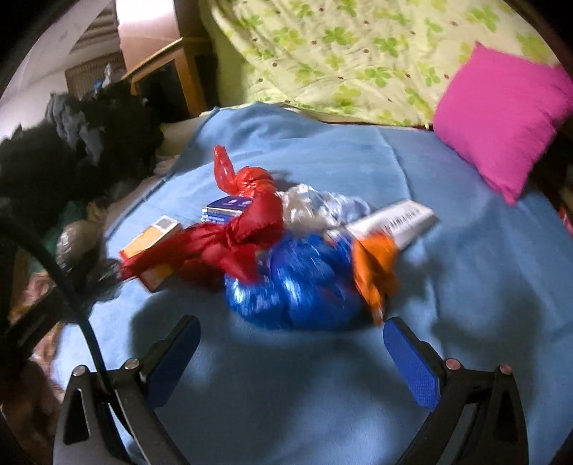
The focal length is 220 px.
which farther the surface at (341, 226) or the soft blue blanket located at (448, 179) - The soft blue blanket located at (448, 179).
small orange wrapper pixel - (376, 265)
